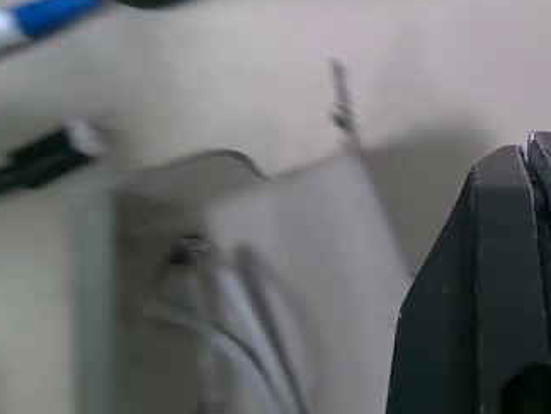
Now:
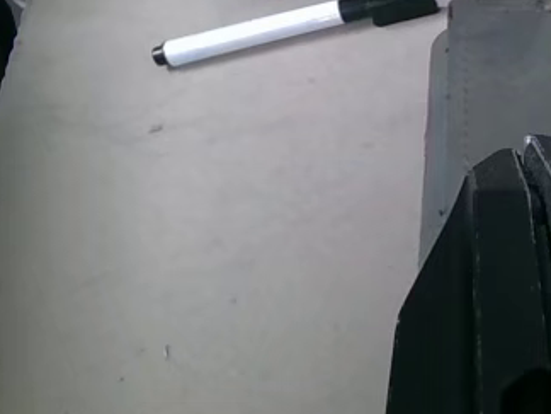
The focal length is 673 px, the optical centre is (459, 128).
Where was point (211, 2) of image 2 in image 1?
out of view
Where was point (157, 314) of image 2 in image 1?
out of view
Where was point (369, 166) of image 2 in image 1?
[47, 346]
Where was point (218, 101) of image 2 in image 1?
out of view
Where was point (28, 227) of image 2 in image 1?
out of view
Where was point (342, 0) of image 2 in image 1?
out of view
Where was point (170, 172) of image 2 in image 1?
out of view
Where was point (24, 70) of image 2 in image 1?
out of view
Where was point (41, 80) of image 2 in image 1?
out of view
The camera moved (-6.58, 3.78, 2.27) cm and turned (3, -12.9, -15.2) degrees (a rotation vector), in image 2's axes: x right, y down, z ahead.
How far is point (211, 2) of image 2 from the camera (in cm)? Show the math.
Same point in image 1: out of view, so can't triangulate
Depth ≈ 25.8 cm
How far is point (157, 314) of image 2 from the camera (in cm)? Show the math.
Same point in image 1: out of view, so can't triangulate
Depth ≈ 18.8 cm
